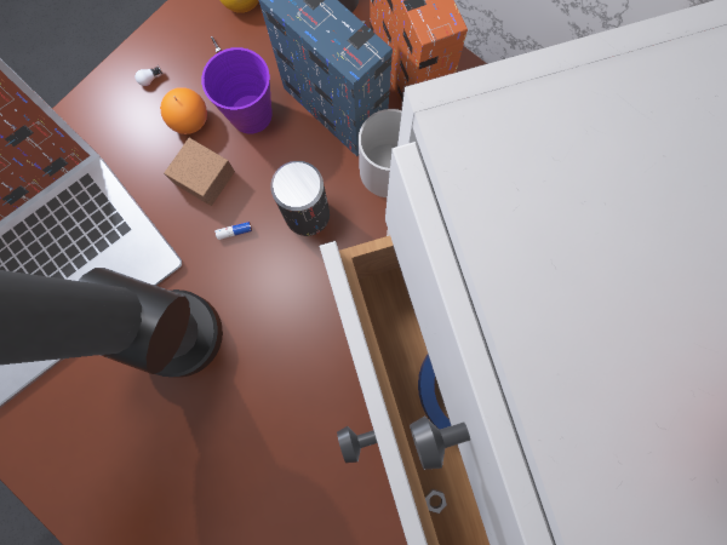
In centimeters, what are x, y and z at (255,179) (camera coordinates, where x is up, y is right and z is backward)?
(13.7, -16.1, -80.6)

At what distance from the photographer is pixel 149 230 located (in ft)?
2.55

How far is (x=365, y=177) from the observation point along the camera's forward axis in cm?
76.7

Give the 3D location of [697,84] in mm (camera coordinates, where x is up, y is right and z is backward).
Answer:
(86, 152, -249)

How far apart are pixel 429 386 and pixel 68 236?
0.60 meters

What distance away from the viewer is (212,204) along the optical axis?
797 millimetres

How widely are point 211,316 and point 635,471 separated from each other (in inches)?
23.74

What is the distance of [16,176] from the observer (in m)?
0.75

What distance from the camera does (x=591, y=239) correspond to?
234mm

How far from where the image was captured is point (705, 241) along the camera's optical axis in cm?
23.3

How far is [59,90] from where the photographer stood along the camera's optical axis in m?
1.58

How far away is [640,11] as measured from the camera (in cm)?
88.3

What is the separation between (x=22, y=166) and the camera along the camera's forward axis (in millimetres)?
742

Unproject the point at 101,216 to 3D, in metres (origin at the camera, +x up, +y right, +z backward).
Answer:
(0.080, -0.377, -0.783)
